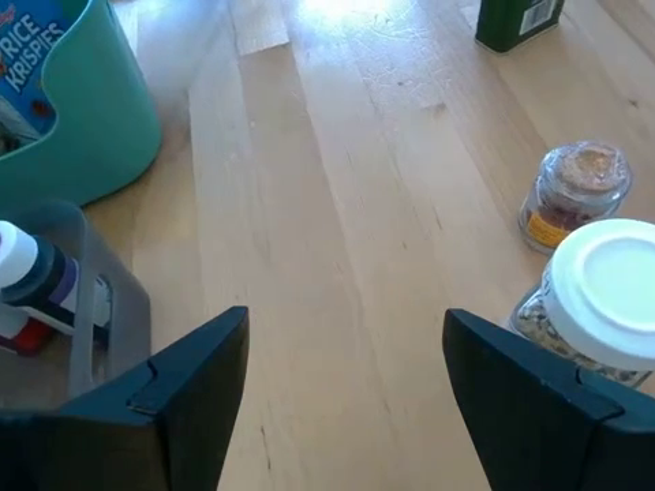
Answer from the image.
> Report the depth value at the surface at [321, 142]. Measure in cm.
31.8
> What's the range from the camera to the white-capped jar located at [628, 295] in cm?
13.1
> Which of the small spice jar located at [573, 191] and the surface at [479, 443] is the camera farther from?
small spice jar located at [573, 191]
